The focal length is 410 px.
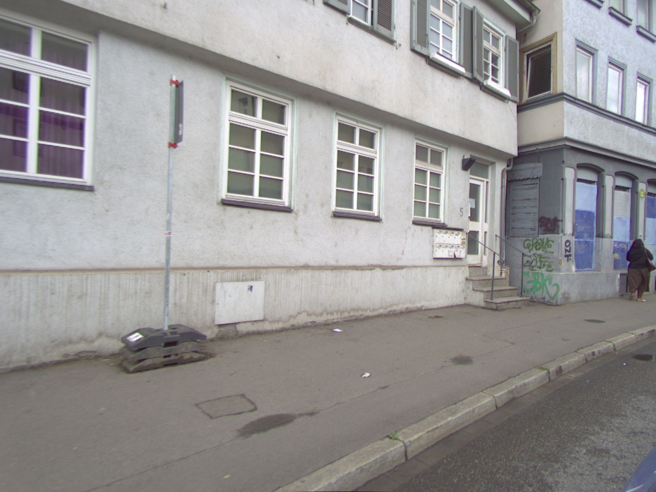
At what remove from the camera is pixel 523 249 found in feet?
34.9

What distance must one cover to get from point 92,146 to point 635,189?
1358 centimetres

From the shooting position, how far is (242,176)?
593 centimetres

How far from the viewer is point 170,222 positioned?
511 cm

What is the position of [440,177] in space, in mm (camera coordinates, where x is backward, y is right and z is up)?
(-8861, 2479, 1451)

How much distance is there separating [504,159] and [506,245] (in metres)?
2.25

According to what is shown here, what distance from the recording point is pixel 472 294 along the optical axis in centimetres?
911

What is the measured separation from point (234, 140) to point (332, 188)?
1.75 m

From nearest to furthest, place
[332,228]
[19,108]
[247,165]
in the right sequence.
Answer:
[19,108]
[247,165]
[332,228]

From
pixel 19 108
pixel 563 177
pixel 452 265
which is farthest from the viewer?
pixel 563 177

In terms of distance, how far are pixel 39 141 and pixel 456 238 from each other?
741cm

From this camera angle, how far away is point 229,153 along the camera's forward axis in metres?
5.69

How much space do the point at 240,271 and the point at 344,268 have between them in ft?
6.12

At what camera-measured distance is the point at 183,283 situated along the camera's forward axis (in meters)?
5.11

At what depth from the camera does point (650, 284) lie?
1047 centimetres

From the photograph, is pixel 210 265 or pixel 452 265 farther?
pixel 452 265

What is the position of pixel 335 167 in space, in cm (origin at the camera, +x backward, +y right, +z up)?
(-680, 13, 127)

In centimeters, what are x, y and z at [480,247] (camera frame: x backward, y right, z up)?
(-993, 378, -2)

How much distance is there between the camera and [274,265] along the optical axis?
19.7 feet

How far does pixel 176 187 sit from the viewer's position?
5.17m

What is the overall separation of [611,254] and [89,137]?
12.1m

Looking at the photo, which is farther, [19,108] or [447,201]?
[447,201]

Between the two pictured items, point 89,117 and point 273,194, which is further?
point 273,194
